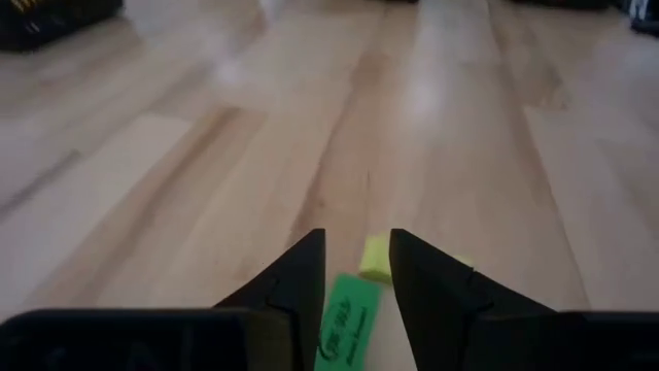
is the yellow eraser at <376, 259> on the left of the claw?

no

Retreating from the green eraser at <345, 322>: gripper down or up in the image?

up

Which direction on screen, down or up, brings the yellow eraser at <376, 259> to the green eraser at <345, 322>?

down

